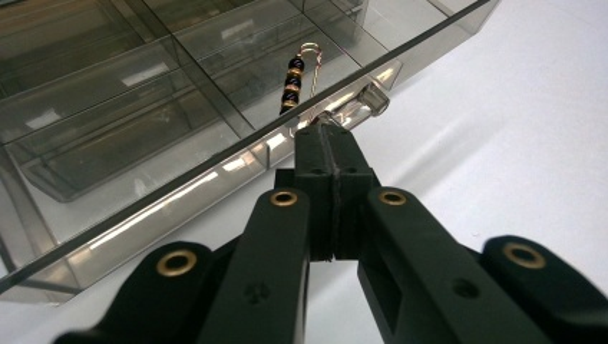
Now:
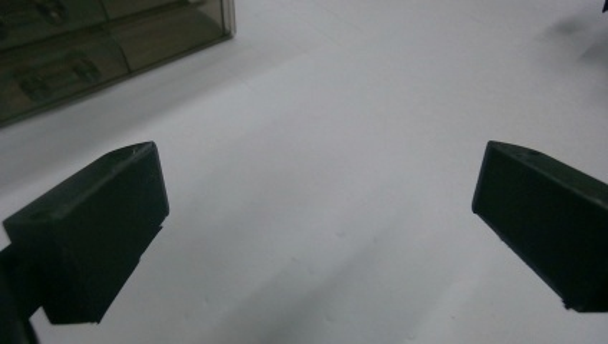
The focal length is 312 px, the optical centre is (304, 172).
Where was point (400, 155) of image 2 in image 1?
[520, 164]
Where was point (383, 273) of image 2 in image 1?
hidden
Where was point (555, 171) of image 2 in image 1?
on the gripper
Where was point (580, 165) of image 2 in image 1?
out of view
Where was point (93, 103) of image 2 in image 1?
[253, 111]
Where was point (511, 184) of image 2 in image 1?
on the gripper
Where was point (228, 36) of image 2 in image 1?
[352, 46]
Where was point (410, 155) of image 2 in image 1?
[529, 165]
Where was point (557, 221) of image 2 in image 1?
on the gripper
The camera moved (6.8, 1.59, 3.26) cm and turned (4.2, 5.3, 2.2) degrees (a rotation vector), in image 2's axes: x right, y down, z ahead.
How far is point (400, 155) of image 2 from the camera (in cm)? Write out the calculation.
In image 1: (520, 164)
Lens distortion: small
Corrected for the turn = (520, 164) rotated by (-4.2, -5.3, -2.2) degrees = (480, 179)
Disparity in x = 480 - 400 = 80 px
Pixels from centre = 480 - 304 = 176 px
Depth = (focal length × move right - pixels from centre × move ahead) / disparity = (312 × 6.8 - 176 × 3.26) / 80 = (2121.6 - 573.76) / 80 = 1547.84 / 80 = 19.3 cm
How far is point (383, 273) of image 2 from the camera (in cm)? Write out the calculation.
In image 1: hidden, so can't triangulate
Depth by eye ≈ 14.8 cm
